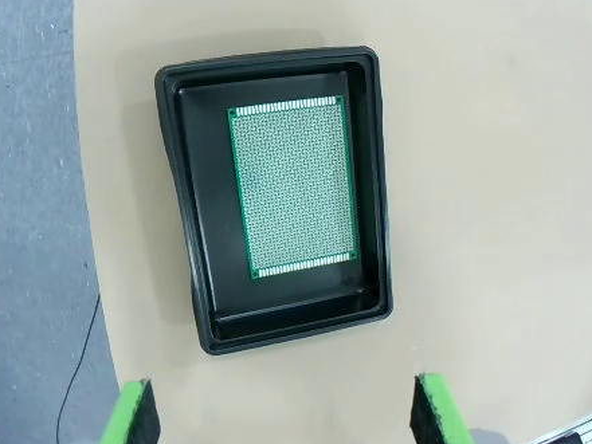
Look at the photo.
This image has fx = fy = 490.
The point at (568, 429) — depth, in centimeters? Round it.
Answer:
71 cm
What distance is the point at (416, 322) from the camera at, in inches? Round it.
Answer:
15 in
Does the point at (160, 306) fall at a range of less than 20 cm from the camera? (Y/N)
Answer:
N
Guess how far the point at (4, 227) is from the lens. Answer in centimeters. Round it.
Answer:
107 cm
